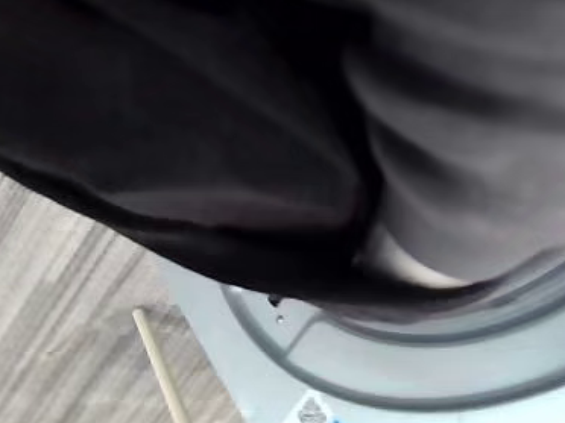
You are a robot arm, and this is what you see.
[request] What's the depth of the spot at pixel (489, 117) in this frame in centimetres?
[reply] Approximately 5.9cm.
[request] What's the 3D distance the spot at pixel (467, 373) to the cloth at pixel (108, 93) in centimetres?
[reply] Close to 22.8cm.
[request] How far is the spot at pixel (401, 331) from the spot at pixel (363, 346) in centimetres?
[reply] Roughly 2.8cm in a straight line.
